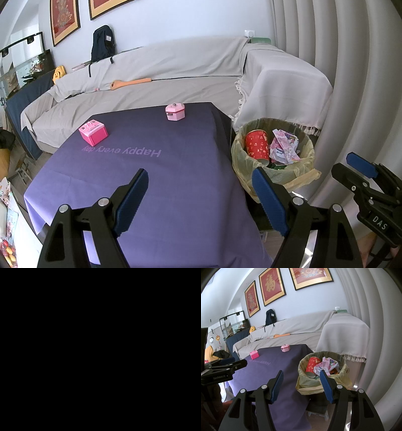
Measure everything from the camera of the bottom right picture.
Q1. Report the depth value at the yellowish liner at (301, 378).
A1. About 28.9 cm

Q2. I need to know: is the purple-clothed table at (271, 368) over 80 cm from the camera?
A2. No

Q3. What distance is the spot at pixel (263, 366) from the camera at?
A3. About 41.3 cm

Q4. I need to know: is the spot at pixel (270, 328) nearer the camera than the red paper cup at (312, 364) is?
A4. No

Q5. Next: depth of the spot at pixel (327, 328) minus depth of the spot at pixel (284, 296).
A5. About -81.9 cm

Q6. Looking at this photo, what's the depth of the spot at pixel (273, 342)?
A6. About 104.6 cm

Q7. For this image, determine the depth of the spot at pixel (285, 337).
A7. About 108.9 cm

